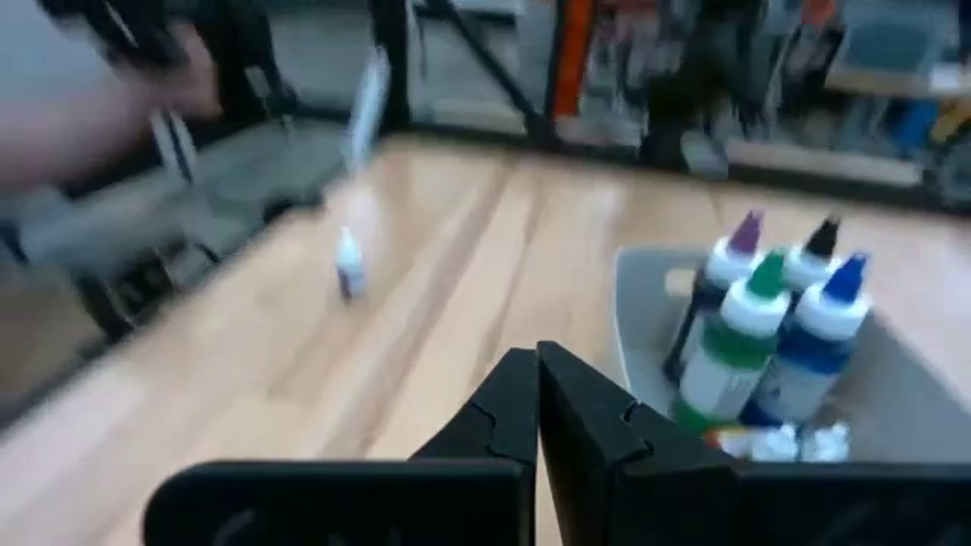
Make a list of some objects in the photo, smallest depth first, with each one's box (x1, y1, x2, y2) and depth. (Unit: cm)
- gray plastic bin: [614, 247, 971, 463]; 23.6 cm
- blue glue bottle: [740, 253, 871, 426]; 23.8 cm
- green glue bottle: [672, 250, 790, 432]; 24.0 cm
- blue glue bottle: [784, 215, 839, 309]; 26.1 cm
- blue glue bottle: [663, 211, 762, 384]; 26.4 cm
- small white bottle: [335, 228, 366, 300]; 37.9 cm

